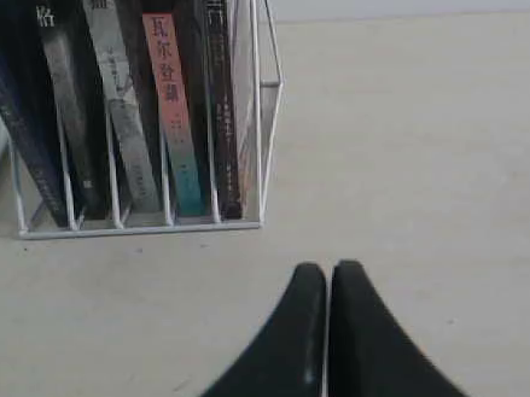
Distance from the claw tips to the rack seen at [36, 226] is estimated at 35 centimetres.
